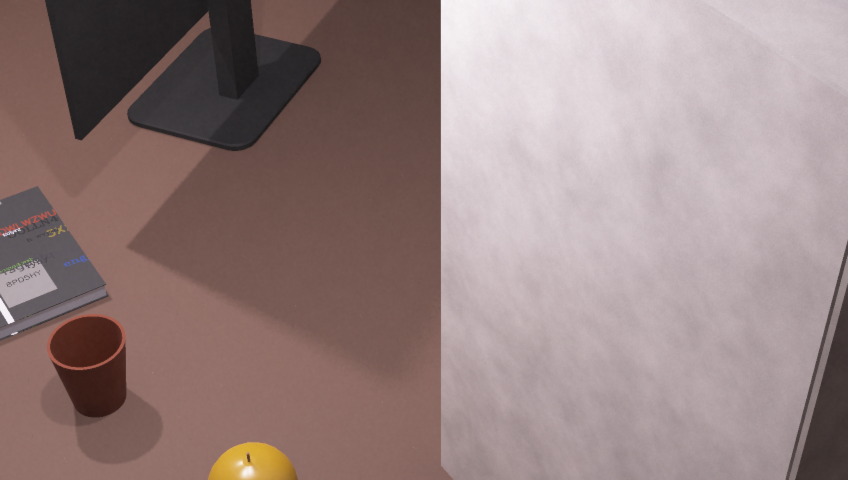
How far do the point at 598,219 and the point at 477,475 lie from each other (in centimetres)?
39.4

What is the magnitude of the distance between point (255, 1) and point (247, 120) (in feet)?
0.918

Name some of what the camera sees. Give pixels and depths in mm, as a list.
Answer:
- cup (86,350): 1323 mm

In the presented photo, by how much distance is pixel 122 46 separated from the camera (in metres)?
1.452

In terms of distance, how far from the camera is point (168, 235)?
1506 mm

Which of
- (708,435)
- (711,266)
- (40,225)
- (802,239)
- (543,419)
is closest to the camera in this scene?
(802,239)

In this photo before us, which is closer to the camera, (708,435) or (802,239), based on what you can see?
(802,239)

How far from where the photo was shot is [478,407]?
1147mm

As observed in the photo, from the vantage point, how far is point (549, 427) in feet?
3.455

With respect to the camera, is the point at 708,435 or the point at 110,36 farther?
the point at 110,36

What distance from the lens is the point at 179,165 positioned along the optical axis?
159.7 centimetres

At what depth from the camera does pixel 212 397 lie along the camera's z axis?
1330 millimetres

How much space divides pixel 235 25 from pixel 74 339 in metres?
0.476

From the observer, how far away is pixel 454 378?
1165 millimetres

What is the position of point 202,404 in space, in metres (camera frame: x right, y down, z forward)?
(-0.211, 0.157, 1.323)

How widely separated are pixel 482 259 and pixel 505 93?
6.47 inches

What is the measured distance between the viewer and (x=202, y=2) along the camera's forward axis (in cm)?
158.8

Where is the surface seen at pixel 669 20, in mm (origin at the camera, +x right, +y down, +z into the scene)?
(132, -118, 746)
